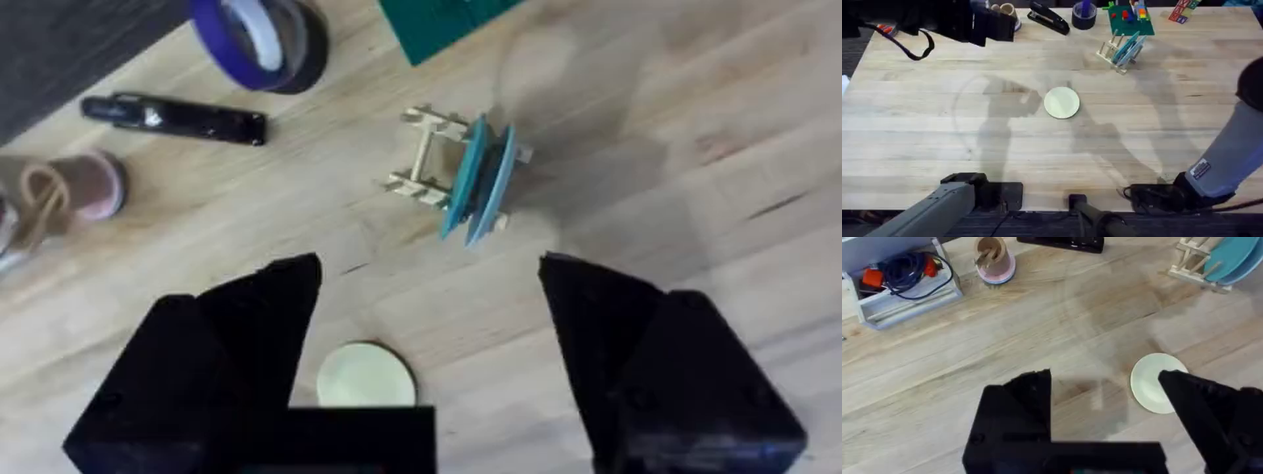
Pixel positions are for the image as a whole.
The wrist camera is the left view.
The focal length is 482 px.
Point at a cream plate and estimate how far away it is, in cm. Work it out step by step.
Position in the image: (366, 376)
Edge pixels: (317, 375), (413, 375)
Span in pixels = 413 - 317 = 96 px
Physical span ≈ 11.3 cm
Depth = focal length * physical span / span in pixels = 482 * 11.3 / 96 = 56.7 cm
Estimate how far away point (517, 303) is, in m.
0.491
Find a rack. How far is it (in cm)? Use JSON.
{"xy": [428, 156], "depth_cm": 48.3}
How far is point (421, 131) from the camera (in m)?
0.480
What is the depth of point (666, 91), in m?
0.428
